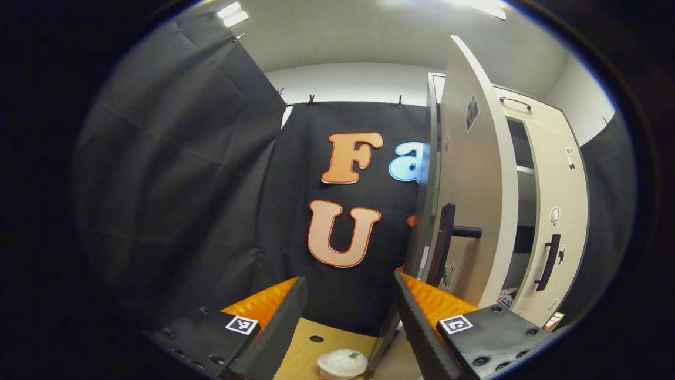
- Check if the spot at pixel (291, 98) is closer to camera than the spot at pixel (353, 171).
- no
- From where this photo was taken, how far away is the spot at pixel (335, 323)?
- about 70.6cm
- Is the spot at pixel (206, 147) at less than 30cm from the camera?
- no
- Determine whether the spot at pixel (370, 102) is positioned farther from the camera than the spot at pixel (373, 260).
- yes
